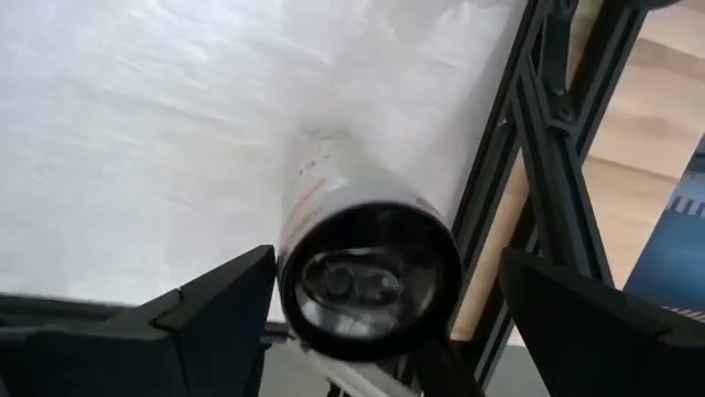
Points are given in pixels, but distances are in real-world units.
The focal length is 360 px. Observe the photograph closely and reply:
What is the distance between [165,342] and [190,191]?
197 millimetres

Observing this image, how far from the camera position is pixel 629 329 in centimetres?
6.2

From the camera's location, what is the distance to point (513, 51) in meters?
0.23

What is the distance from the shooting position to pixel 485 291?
29.6 centimetres

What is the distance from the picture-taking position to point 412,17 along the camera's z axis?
0.22 m

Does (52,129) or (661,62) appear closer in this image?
(52,129)

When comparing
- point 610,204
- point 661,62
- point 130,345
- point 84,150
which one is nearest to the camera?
point 130,345

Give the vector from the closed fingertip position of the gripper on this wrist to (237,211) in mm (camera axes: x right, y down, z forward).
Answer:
(-92, -12, 133)

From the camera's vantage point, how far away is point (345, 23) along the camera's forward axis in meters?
0.21

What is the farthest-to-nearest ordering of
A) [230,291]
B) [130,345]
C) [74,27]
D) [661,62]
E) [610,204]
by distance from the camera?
[610,204] → [661,62] → [74,27] → [230,291] → [130,345]

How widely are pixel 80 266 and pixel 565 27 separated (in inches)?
13.82

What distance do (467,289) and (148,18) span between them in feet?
0.93

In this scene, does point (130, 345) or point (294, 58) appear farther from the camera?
point (294, 58)

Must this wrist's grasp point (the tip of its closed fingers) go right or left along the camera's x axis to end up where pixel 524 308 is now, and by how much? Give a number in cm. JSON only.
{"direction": "right", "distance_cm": 3.3}

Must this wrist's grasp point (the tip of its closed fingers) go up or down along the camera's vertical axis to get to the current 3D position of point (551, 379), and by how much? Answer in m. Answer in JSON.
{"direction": "down", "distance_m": 0.024}

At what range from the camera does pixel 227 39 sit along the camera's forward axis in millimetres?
208

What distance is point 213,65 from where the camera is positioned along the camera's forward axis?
8.33 inches

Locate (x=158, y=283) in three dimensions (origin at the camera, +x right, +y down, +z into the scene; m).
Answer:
(-0.141, 0.059, 0.250)

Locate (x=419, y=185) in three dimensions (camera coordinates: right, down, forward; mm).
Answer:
(44, -11, 256)

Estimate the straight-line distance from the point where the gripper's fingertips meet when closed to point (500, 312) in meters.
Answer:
0.22

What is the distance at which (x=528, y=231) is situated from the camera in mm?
276

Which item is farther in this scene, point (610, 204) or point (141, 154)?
point (610, 204)

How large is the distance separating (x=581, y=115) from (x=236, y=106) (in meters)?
0.23

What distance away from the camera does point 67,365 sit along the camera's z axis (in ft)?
0.13

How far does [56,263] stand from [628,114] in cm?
41.4

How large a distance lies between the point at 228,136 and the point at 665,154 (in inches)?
12.90

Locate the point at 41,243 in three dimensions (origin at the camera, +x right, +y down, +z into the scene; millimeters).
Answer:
(-206, 27, 230)
